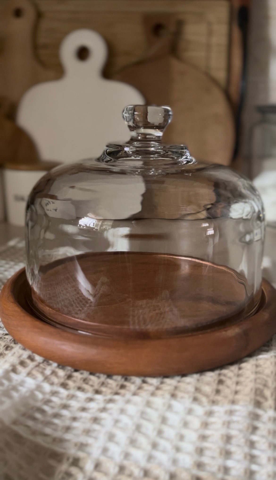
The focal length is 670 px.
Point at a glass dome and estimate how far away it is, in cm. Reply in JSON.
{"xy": [143, 239], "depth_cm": 62.3}
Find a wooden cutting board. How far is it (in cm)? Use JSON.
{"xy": [182, 94], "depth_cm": 91.0}
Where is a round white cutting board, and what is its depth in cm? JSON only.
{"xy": [77, 104], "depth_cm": 92.1}
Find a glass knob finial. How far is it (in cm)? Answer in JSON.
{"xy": [147, 121], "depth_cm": 58.9}
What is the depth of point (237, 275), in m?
0.606
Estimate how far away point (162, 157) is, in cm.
59.1
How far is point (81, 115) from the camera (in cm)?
92.4
